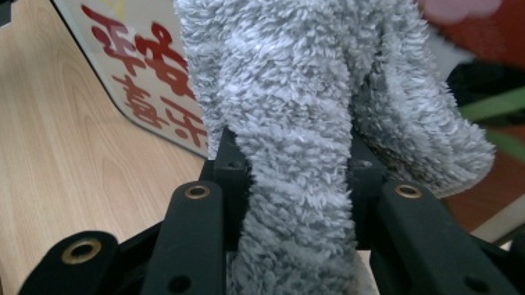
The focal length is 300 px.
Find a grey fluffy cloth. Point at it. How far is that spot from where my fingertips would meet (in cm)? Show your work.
Where the fingertips would meet: pixel (284, 145), depth ≈ 11.2 cm
Grey fluffy cloth: pixel (304, 29), depth ≈ 7.4 cm
Forward = object depth − fingertip depth = 7.4 − 11.2 = -3.8 cm
Right of the fingertips ≈ 0.2 cm
Down from the fingertips ≈ -3.0 cm
Distance = √(forward² + right² + down²) = √((-3.8)² + 0.2² + (-3.0)²) = 4.8 cm
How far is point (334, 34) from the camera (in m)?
0.075
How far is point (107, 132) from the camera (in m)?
0.304
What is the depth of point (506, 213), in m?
0.136
